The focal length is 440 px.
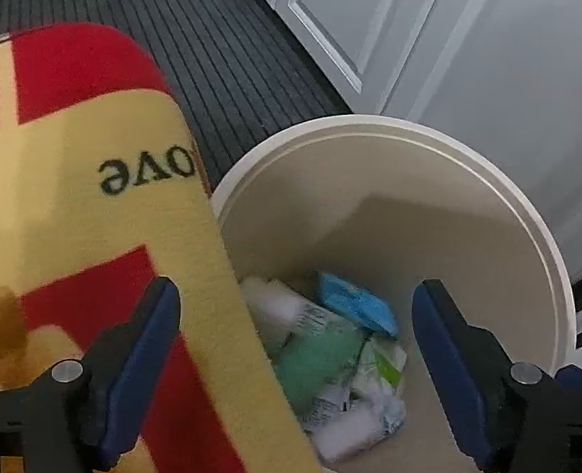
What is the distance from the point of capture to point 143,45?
0.94m

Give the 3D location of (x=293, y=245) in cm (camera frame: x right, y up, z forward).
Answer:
(0.2, -0.9, 41.5)

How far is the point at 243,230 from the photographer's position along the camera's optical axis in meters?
0.31

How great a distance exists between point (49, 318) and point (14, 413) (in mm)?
79

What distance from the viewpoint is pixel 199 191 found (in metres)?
0.19

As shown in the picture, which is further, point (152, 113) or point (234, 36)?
point (234, 36)

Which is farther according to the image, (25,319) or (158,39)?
(158,39)

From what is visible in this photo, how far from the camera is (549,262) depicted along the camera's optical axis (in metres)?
0.29

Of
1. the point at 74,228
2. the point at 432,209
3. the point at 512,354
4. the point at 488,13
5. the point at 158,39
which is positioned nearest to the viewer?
the point at 74,228

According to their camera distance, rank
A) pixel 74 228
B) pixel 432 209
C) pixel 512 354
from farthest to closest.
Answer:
pixel 432 209
pixel 512 354
pixel 74 228

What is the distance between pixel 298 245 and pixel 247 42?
2.515 ft

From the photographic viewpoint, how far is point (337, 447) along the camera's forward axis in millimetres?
397

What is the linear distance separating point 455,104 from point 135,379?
64.8 centimetres

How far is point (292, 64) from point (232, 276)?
2.971 feet

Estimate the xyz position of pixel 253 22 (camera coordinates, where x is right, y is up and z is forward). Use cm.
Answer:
(-10.0, 55.5, 104.1)

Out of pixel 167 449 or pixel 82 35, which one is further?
pixel 82 35

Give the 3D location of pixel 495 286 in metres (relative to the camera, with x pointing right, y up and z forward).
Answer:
(0.175, -0.047, 0.348)

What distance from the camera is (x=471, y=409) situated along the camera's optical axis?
0.250ft

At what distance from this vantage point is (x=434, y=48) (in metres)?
0.61

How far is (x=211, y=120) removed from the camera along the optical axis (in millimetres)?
862

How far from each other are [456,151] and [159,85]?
22.5 cm

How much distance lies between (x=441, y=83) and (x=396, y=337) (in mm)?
398

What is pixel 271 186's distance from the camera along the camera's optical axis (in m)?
0.30
